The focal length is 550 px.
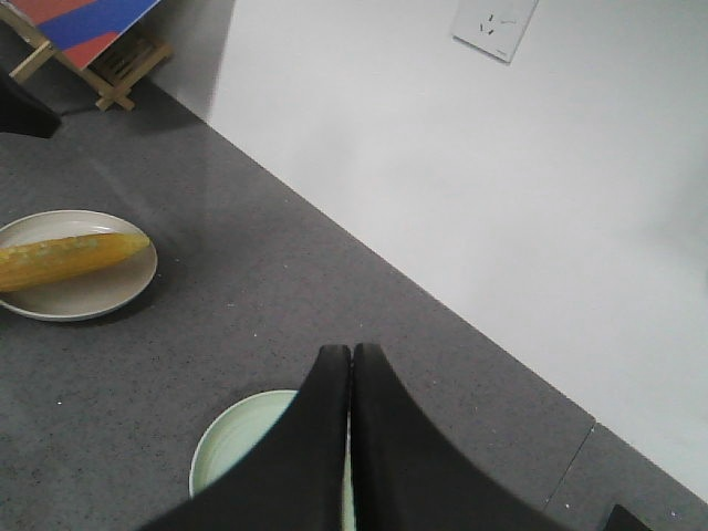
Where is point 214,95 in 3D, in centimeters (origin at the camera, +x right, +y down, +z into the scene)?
(-25.8, -29.2, 102.7)

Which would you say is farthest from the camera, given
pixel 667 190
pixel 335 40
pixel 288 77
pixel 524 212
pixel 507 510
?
pixel 288 77

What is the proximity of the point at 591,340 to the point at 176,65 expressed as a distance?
88.2 cm

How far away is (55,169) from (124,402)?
43.9 centimetres

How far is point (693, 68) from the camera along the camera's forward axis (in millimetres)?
543

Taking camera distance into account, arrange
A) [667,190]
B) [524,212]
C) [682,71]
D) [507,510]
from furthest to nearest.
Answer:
1. [524,212]
2. [667,190]
3. [682,71]
4. [507,510]

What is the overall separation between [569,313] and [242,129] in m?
0.643

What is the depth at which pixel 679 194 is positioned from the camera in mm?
590

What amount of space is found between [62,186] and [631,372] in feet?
2.686

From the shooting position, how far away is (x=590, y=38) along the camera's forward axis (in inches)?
23.27

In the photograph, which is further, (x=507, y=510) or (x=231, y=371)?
(x=231, y=371)

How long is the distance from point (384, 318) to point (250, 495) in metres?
0.719

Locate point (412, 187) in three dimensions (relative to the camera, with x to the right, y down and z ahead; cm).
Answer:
(9.0, -9.5, 81.0)

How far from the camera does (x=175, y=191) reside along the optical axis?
0.881m

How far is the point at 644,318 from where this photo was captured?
0.655m

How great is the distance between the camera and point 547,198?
685 mm

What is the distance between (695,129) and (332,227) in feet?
1.755

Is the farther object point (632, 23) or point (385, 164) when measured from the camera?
point (385, 164)

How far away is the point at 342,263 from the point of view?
0.852 m

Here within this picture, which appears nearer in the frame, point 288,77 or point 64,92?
point 288,77

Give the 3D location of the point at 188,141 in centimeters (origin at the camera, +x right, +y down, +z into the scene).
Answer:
(-29.9, -20.3, 100.8)

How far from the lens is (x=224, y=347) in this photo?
2.165ft

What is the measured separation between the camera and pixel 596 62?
1.955ft
